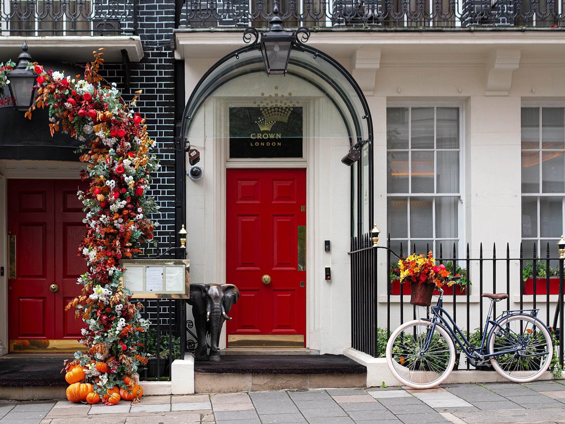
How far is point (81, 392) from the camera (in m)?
6.215
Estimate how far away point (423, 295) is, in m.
6.398
